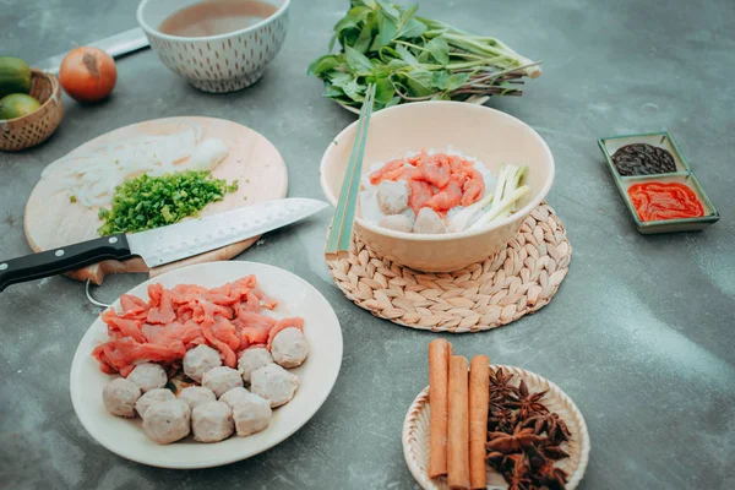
Is the large white bowl at 442,136 more than 10 cm in width? Return a boolean.
true
Can u tell how long the round woven placemat at 466,286 is
Estimated 21.0 cm.
From this photo, how wide is the cinnamon stick at 439,406?
Roughly 1.4 cm.
In the real world, how wide is the white ceramic plate at 233,446?
Somewhere near 22.3 cm.
